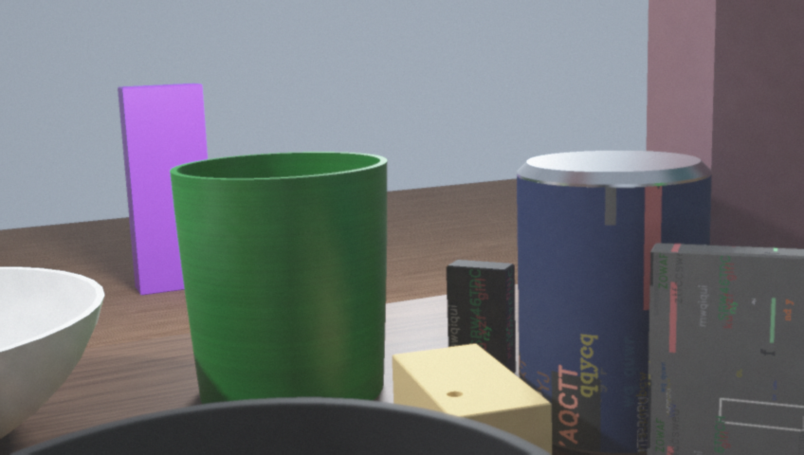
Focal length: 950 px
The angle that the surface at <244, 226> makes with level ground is 88°.
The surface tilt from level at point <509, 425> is 90°.
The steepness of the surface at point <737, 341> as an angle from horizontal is 90°.
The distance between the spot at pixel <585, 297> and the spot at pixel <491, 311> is 10 centimetres.
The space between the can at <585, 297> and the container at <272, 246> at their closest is 6 centimetres.
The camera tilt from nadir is 79°.
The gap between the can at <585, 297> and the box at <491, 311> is 3 centimetres.
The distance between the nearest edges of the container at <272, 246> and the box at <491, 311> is 3 centimetres.
